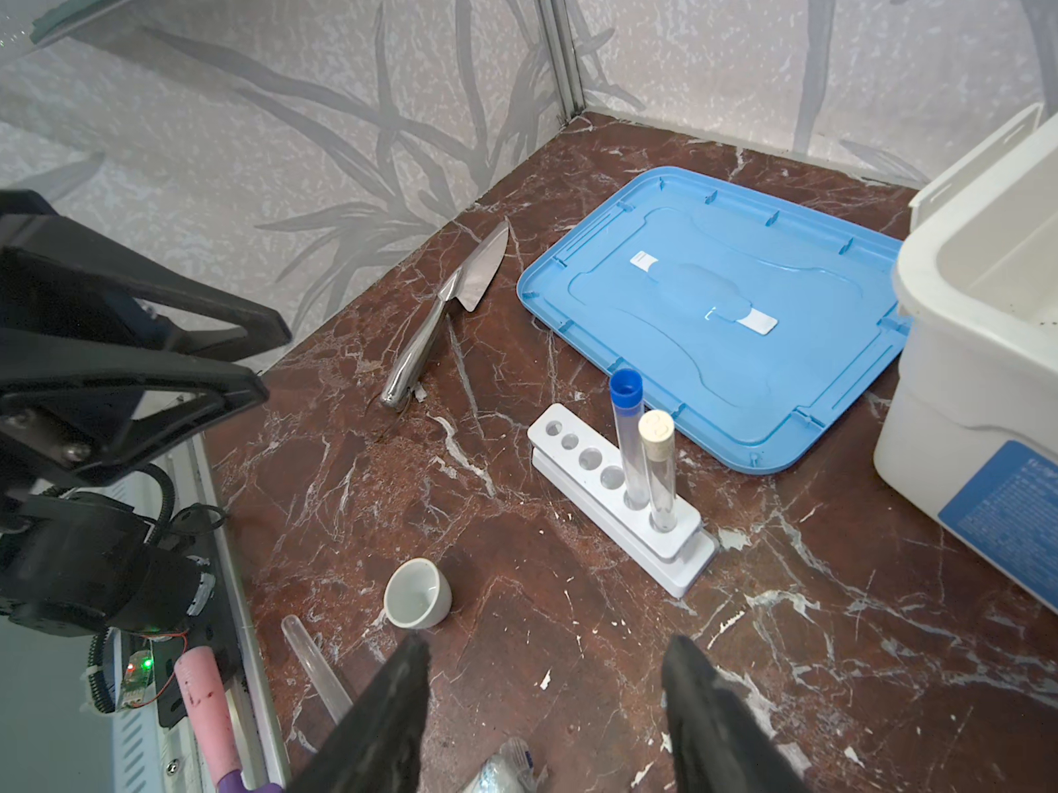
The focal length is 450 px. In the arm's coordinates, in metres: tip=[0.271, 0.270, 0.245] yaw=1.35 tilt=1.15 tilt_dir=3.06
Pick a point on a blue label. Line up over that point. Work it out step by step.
Blue label: pixel (1008, 505)
Where the gripper would land: (655, 726)
Offset right in the image ≈ 0.191 m
Offset up in the image ≈ 0.074 m
Image right, in the arm's axes = (cos(yaw), sin(yaw)) = (cos(1.35), sin(1.35)) = (0.219, 0.976)
Image up, in the arm's axes = (-sin(yaw), cos(yaw)) = (-0.976, 0.219)
Move = offset right × image right + offset up × image up = 0.191 × (0.219, 0.976) + 0.074 × (-0.976, 0.219) = (-0.030, 0.203) m
Goal = tip + move = (0.271, 0.270) + (-0.030, 0.203) = (0.241, 0.473) m
Distance to move = √((-0.030)² + 0.203²) = 0.205 m
Already lined up (within 0.02 m)? 0.205 ≥ 0.02, so no
